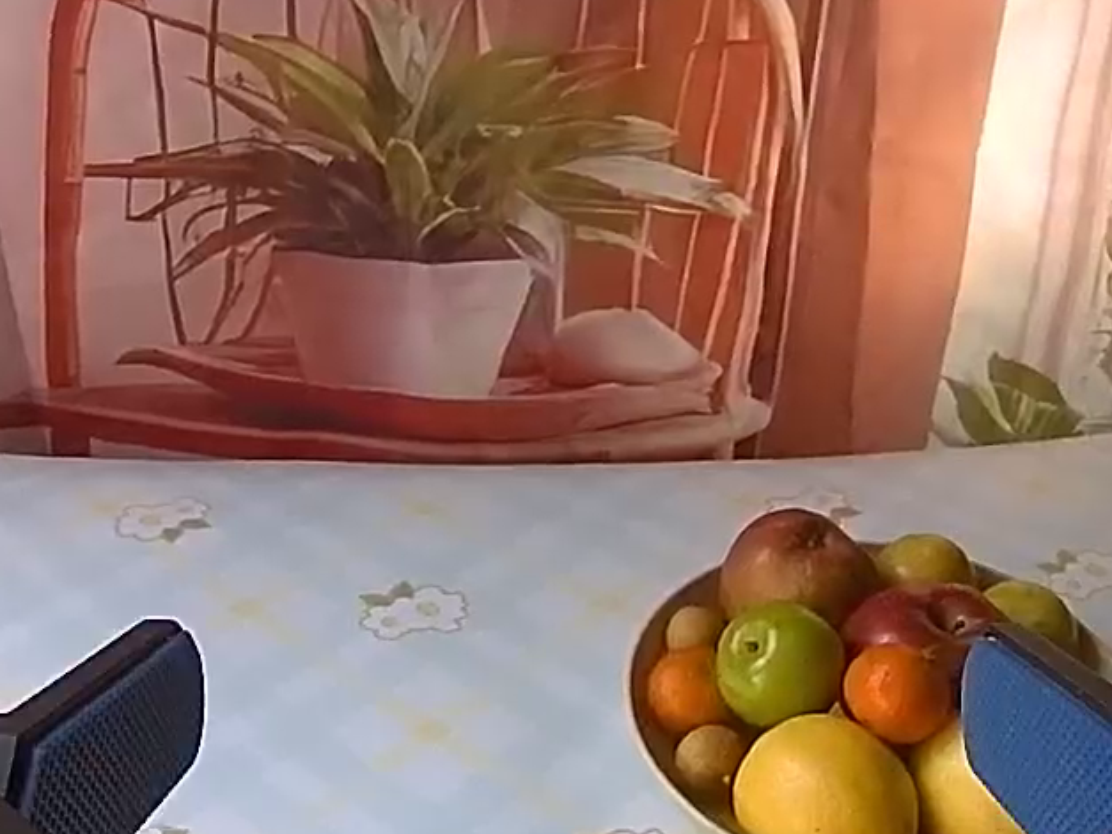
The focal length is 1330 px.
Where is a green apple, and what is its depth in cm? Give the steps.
Position in the image: (784, 659)
Edge pixels: (717, 681), (841, 642)
Apparent size = sqrt((841 - 717)**2 + (681 - 642)**2) = 130 px
Physical size ~ 4.4 cm
Depth = focal length * physical size / apparent size = 1330 * 4.4 / 130 = 45.0 cm
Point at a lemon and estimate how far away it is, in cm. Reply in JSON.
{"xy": [825, 795], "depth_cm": 39.5}
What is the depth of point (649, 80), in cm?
68.3
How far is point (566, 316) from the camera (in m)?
0.736
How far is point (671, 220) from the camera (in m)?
0.721
